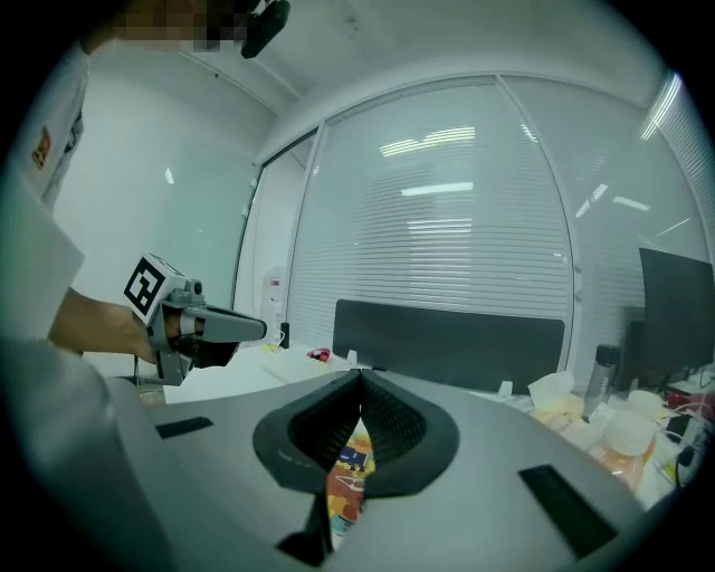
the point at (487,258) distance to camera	47 centimetres.
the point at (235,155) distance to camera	128 centimetres.
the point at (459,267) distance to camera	51 centimetres.
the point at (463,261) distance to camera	51 centimetres.
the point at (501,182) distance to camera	45 centimetres.
